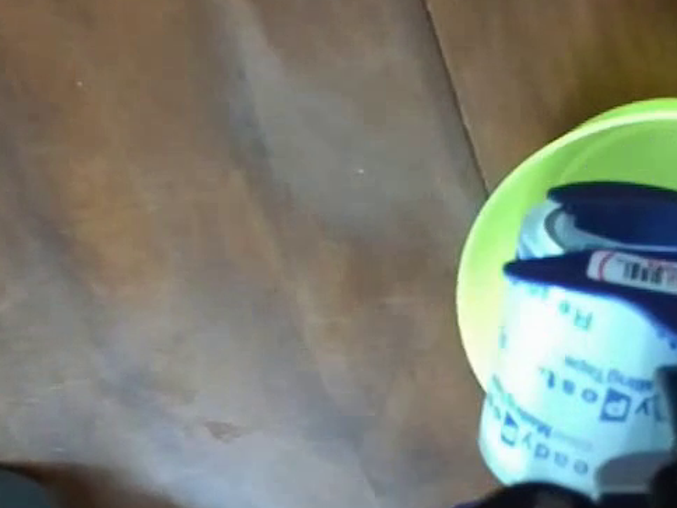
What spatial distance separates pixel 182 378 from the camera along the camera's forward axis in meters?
0.394

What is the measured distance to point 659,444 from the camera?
16.4cm

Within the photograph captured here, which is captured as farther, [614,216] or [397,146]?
[397,146]

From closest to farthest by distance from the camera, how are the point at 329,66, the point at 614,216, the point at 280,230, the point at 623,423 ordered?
the point at 623,423 → the point at 614,216 → the point at 329,66 → the point at 280,230

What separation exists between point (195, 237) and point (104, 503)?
13.5cm

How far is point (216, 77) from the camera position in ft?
1.095

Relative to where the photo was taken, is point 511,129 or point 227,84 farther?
point 227,84

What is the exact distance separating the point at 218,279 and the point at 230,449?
0.075m

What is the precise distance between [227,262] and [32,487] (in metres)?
0.141

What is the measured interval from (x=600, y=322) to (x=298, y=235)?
0.633 feet

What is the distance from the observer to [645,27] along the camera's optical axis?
28.6cm

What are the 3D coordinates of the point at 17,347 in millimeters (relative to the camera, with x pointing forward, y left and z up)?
(407, 115, -35)

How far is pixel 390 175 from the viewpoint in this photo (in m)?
0.332

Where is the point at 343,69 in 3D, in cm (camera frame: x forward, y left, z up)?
(32.0, -0.3, 5.6)

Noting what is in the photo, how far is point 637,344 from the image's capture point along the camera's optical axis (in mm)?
165

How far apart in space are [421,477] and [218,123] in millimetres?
149

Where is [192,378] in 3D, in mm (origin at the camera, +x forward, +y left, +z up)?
(393, 52, -46)

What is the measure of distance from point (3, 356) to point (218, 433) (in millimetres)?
83

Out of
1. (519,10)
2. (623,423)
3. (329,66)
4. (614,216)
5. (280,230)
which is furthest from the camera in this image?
(280,230)

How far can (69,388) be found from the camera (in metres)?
0.410

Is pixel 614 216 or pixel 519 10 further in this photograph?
pixel 519 10

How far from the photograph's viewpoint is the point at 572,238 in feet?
0.602

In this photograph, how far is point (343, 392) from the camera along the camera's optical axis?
377mm
